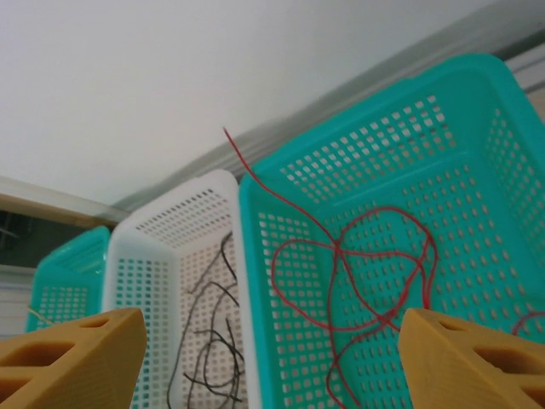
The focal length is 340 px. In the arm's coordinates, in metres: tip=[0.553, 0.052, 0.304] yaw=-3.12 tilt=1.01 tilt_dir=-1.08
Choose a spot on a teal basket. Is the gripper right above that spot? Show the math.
Teal basket: pixel (445, 146)
Going straight down, the gripper lands at: (453, 334)
Gap right in the picture: about 0.028 m (measured parallel to the ground, though from here the point appears left of the landing spot)
Gap up in the picture: about 0.176 m
Picture right, in the arm's axes = (cos(yaw), sin(yaw)) = (cos(-3.12), sin(-3.12)) = (-1.000, -0.022)
Picture up, in the arm's axes = (-sin(yaw), cos(yaw)) = (0.022, -1.000)
Move = gap right * picture right + gap up * picture up = 0.028 * (-1.000, -0.022) + 0.176 * (0.022, -1.000) = (-0.024, -0.177) m
New position = tip + move = (0.553, 0.052) + (-0.024, -0.177) = (0.529, -0.125) m
Length of the move = sqrt((-0.024)^2 + (-0.177)^2) = 0.179 m
Lined up (within 0.02 m)? 0.179 >= 0.02, so no
